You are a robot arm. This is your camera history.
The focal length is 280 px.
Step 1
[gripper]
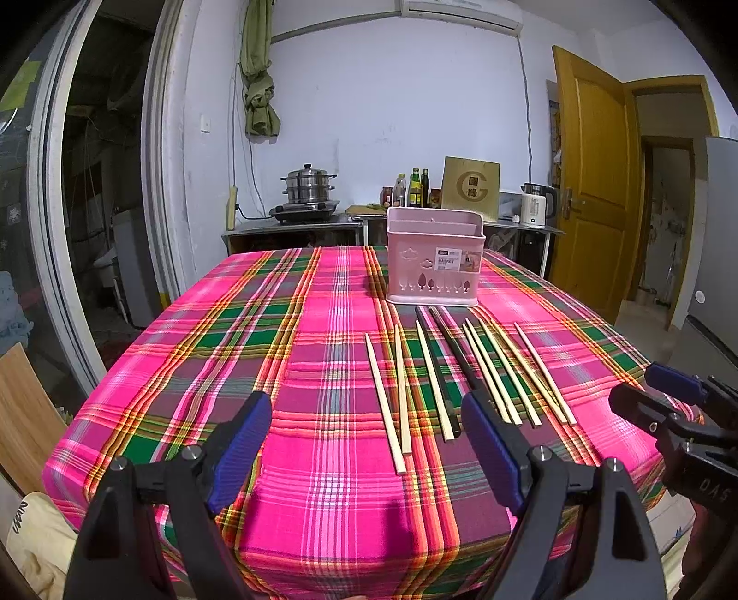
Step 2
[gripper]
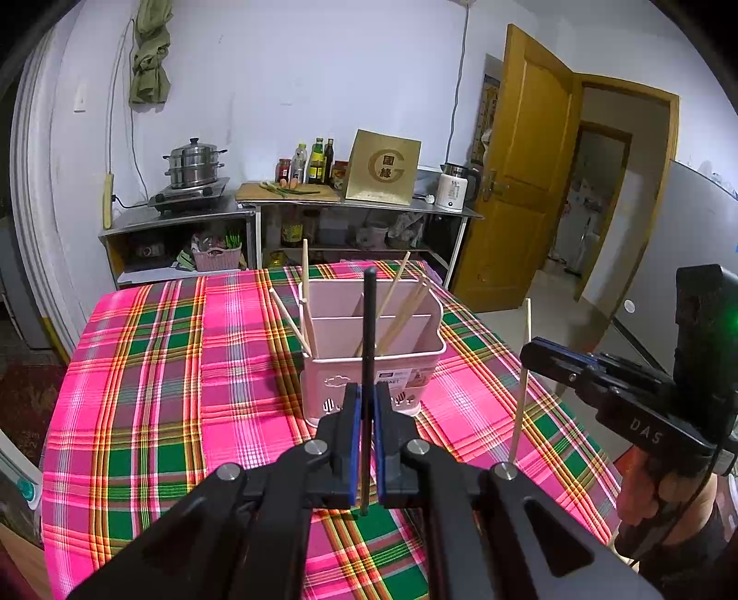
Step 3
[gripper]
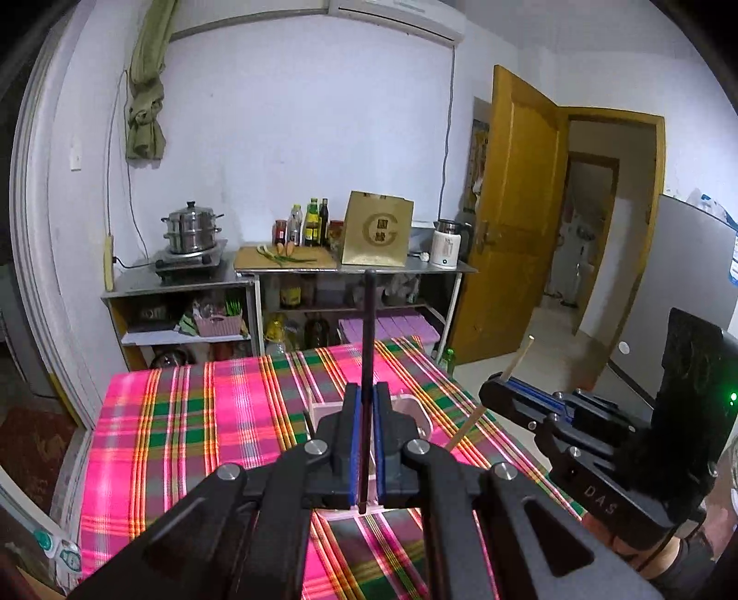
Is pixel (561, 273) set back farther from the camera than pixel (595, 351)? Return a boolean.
true
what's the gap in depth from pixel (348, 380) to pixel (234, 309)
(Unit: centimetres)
54.0 cm
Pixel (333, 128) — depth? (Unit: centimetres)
127.7 cm
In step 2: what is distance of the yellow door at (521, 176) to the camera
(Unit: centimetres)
133.7 cm
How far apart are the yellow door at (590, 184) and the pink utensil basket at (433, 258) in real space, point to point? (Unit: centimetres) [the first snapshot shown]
161.5 cm
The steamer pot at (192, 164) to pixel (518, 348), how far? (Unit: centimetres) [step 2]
205.5 cm
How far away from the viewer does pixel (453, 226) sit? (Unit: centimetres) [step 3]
127.9 cm
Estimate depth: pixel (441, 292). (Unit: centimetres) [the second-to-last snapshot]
60.4 cm
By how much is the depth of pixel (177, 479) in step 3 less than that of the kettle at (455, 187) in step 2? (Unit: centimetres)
89.1 cm
